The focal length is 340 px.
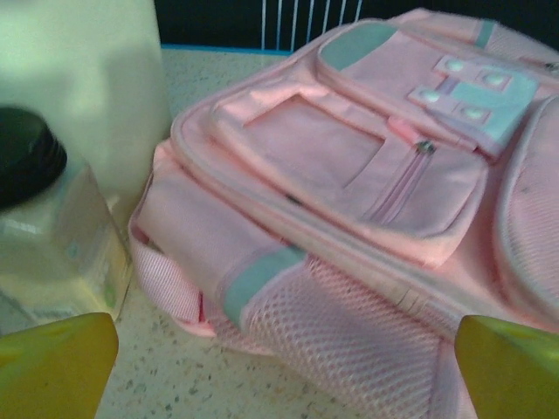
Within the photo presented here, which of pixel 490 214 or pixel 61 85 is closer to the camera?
pixel 61 85

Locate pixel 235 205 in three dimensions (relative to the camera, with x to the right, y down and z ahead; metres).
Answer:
(-0.022, -0.002, 0.170)

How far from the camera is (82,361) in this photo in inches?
3.16

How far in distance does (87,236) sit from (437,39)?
338mm

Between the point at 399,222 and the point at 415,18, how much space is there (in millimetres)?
282

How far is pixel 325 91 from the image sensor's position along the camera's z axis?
9.91 inches

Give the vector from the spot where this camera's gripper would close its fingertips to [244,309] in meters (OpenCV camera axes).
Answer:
(-0.015, 0.005, 0.040)

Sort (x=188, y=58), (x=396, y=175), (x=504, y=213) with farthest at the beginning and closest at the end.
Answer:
(x=188, y=58)
(x=396, y=175)
(x=504, y=213)

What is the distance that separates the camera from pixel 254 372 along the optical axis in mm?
167

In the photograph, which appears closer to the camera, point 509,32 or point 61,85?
point 61,85

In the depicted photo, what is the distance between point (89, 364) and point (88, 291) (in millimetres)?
79

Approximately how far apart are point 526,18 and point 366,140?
35.0 cm

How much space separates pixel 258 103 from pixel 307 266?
120 millimetres

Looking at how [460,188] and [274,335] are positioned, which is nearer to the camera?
[274,335]

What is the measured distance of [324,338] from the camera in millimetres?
128

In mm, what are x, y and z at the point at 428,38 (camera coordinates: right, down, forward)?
(141, -162, 320)

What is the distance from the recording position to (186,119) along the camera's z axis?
0.710ft

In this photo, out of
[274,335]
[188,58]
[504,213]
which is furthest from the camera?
[188,58]

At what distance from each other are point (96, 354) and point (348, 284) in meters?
0.109

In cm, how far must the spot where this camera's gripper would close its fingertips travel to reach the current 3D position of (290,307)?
4.0

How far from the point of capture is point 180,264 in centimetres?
15.8

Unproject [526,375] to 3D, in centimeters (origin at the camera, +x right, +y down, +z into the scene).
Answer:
(5.0, 3.4, 6.8)

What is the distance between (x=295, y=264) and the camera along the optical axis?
5.90 inches

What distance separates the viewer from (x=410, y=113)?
24.4 cm

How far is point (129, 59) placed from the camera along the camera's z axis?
17.2 centimetres

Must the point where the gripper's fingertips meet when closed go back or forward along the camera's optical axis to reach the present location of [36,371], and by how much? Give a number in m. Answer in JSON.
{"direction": "back", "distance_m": 0.027}

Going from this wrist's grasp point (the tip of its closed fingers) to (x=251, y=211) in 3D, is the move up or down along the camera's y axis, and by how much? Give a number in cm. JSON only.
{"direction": "up", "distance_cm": 3.3}
